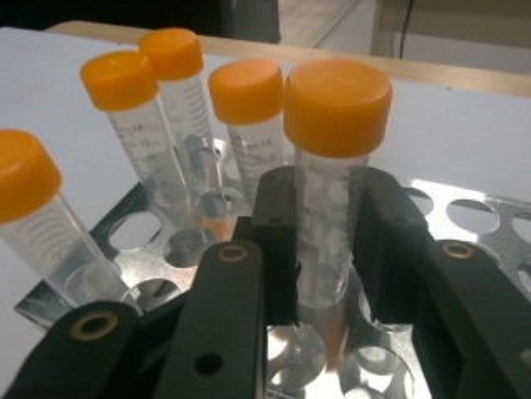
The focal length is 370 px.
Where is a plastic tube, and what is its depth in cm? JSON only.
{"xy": [116, 74], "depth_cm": 10.6}
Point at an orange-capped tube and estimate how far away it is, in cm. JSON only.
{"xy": [329, 113], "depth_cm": 6.4}
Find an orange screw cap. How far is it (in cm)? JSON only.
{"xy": [0, 171], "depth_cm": 7.4}
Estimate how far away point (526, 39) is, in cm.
124.8
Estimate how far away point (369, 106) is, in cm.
6.4
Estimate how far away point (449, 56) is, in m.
1.635
